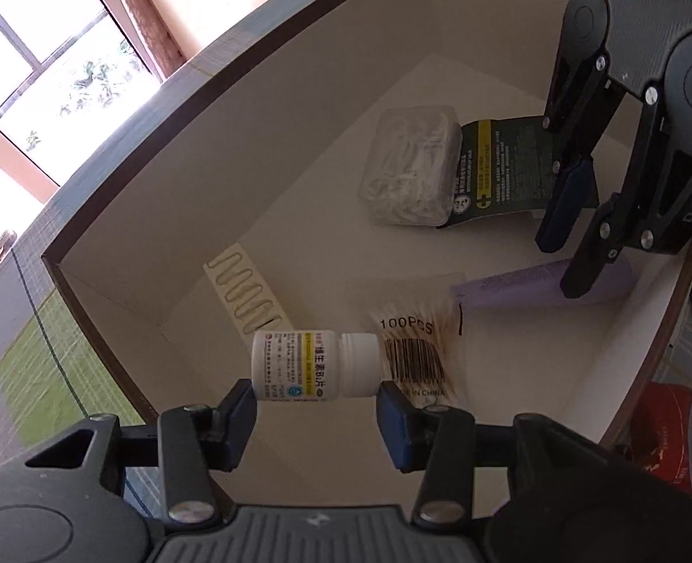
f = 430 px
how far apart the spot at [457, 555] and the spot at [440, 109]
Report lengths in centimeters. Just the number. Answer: 28.7
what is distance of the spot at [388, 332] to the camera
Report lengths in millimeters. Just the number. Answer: 228
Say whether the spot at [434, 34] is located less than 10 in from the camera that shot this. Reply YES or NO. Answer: NO
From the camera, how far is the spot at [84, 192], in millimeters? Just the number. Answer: 368
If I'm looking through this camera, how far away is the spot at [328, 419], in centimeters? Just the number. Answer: 23.6
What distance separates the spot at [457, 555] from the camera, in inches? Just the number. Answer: 1.9
